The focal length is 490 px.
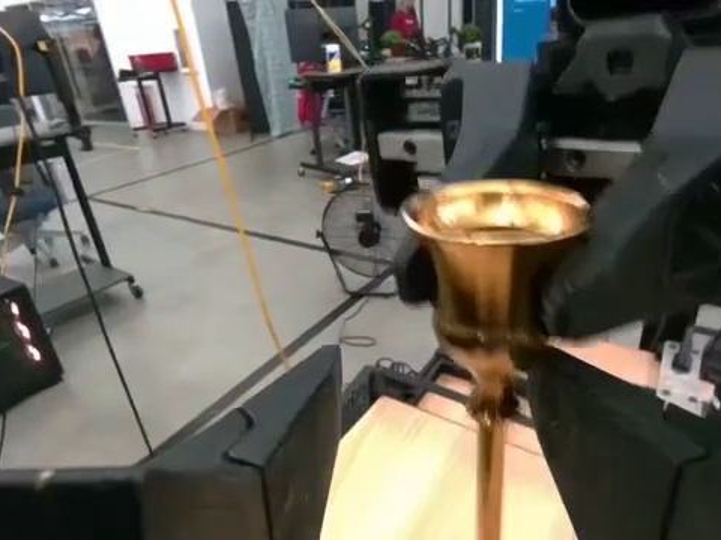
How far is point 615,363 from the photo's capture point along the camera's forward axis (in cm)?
68.8

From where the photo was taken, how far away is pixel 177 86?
22.087ft

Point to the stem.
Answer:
[491, 465]

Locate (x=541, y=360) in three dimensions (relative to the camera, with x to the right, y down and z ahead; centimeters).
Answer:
(3.6, 1.8, 9.6)

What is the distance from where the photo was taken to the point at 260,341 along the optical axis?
2398mm

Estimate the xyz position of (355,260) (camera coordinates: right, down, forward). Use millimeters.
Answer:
(-25, -53, 2692)

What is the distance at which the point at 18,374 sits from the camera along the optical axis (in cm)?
210.8

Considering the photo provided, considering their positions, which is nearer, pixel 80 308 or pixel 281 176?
pixel 80 308

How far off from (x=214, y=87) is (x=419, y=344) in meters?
5.638

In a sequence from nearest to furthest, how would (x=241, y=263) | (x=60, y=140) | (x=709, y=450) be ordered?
1. (x=709, y=450)
2. (x=60, y=140)
3. (x=241, y=263)

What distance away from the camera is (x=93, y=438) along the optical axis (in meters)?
1.884

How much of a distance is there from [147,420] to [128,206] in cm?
305.4

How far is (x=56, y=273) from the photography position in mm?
3215

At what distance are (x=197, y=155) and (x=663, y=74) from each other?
6.186 m

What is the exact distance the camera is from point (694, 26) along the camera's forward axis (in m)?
0.129

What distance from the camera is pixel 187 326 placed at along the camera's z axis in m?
2.575

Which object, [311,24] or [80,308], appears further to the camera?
[311,24]

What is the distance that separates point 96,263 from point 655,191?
11.211 feet
